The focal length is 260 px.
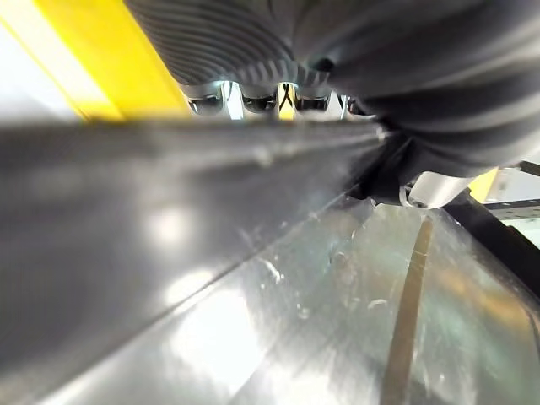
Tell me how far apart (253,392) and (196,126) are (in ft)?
0.302

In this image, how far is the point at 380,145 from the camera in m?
0.101

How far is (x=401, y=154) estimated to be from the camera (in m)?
0.102

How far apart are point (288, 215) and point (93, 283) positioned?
6.1 cm

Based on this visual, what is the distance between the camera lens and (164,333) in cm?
6.9

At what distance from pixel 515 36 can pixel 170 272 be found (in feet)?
0.260

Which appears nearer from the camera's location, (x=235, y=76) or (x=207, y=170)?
(x=207, y=170)

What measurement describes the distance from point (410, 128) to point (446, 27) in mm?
33

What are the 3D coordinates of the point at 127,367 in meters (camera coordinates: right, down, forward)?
(-0.035, 0.035, 0.062)

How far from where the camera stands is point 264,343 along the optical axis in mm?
101

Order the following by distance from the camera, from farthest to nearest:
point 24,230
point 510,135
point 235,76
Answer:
point 235,76 > point 510,135 > point 24,230

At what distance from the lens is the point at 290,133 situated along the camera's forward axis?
0.069m

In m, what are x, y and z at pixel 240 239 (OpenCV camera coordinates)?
(-0.011, 0.006, 0.079)

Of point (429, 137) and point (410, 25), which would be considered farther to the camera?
point (429, 137)

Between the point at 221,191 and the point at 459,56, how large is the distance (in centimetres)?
5.3

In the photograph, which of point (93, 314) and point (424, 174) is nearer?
point (93, 314)

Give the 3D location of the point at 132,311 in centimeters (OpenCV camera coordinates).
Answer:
(-3.2, 2.1, 6.0)

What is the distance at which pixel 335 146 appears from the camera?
3.42 inches

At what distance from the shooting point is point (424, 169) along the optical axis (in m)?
0.095

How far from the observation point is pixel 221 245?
7.4 centimetres

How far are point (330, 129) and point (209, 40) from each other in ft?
0.133

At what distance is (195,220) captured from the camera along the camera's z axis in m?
0.063

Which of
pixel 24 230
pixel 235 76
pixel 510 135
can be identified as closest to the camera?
pixel 24 230
